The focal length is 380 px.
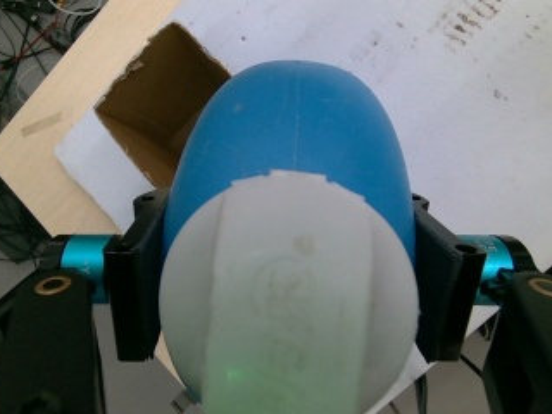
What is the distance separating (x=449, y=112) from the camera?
41.8 cm

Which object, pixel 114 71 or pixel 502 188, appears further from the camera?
pixel 114 71

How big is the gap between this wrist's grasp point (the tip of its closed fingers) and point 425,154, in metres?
0.352

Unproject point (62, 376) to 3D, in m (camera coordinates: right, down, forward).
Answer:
(-0.030, 0.024, 0.049)

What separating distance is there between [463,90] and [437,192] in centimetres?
11.2

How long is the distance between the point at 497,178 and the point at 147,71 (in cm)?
36.6

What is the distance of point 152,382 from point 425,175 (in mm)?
1096

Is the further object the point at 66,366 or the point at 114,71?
the point at 114,71

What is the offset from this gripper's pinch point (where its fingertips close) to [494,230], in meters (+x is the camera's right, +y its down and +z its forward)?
(0.229, 0.017, 0.300)

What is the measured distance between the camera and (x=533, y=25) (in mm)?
409

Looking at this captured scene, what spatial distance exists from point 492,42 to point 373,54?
0.394ft

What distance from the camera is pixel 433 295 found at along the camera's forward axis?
0.289 ft

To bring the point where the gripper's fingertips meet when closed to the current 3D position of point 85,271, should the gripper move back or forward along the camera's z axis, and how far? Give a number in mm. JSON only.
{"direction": "back", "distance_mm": 36}

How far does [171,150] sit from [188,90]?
0.077 meters

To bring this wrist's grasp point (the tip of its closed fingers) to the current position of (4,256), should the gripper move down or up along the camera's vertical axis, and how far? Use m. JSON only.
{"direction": "down", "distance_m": 0.159}

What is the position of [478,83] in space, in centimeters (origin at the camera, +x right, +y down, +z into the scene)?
(21.3, -13.1, 41.4)

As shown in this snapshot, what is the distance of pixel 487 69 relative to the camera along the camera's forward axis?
1.356 feet

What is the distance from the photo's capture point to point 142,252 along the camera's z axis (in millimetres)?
77

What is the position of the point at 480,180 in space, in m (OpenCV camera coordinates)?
(0.215, -0.028, 0.415)

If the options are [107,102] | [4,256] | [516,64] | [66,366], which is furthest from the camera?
[4,256]

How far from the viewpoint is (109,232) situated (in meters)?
0.476

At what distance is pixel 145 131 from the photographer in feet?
1.247

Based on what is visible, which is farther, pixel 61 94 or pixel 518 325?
pixel 61 94

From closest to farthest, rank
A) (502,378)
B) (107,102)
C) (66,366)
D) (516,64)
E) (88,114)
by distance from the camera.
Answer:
(66,366) < (502,378) < (107,102) < (516,64) < (88,114)

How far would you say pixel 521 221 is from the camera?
1.348ft

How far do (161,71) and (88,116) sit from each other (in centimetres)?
19.8

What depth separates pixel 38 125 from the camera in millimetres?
489
